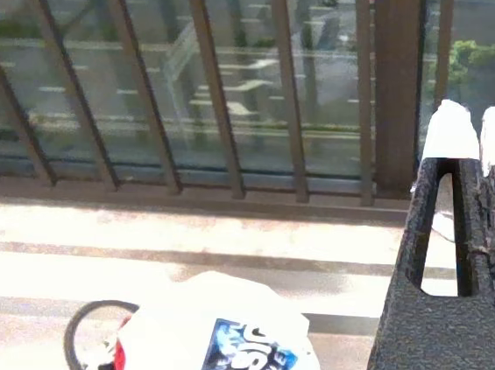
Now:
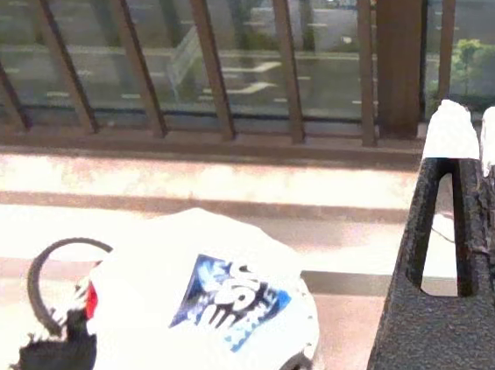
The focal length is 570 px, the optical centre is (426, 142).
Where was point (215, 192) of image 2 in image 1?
[227, 247]
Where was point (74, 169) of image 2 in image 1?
[96, 221]
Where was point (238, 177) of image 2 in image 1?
[247, 230]
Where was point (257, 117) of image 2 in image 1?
[264, 172]
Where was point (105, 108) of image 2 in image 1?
[123, 161]
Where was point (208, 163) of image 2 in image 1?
[220, 216]
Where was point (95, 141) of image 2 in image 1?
[116, 197]
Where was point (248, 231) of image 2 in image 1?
[259, 292]
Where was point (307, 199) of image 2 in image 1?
[310, 254]
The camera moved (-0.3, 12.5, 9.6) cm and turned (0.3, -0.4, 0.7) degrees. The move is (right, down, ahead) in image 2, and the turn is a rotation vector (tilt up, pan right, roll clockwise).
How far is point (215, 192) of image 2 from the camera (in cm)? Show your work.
Same point in image 1: (227, 247)
Lens distortion: small
Without the rotation = (227, 247) rotated by (-0.3, 0.4, -0.7) degrees = (233, 252)
Disparity in y = 252 - 192 = 60 px
Pixels from centre = 252 - 142 = 110 px
Depth = (focal length · move down - pixels from centre · move ahead) / disparity = (570 · 12.5 - 110 · 9.6) / 60 = (7125 - 1056) / 60 = 6069 / 60 = 101.2 cm
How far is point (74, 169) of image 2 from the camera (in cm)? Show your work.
Same point in image 1: (96, 221)
Lens distortion: small
Without the rotation = (96, 221) rotated by (-0.3, 0.4, -0.7) degrees = (102, 228)
Disparity in y = 228 - 169 = 59 px
Pixels from centre = 228 - 142 = 86 px
Depth = (focal length · move down - pixels from centre · move ahead) / disparity = (570 · 12.5 - 86 · 9.6) / 59 = (7125 - 825.6) / 59 = 6299.4 / 59 = 106.8 cm
